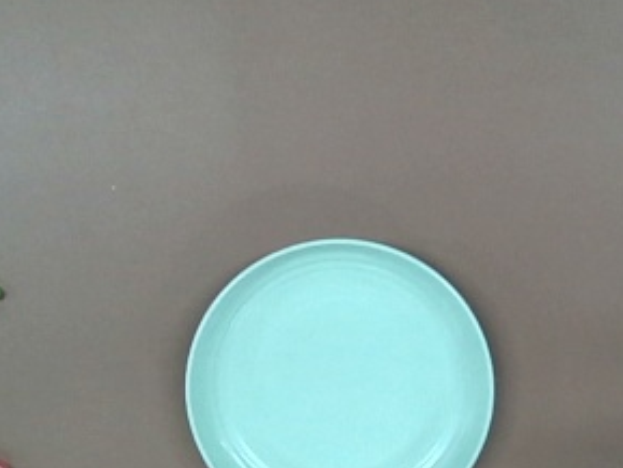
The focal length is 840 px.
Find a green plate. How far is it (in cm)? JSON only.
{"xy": [337, 389], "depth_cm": 55.8}
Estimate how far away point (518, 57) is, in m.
0.531
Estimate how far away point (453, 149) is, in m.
0.540
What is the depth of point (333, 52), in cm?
53.3
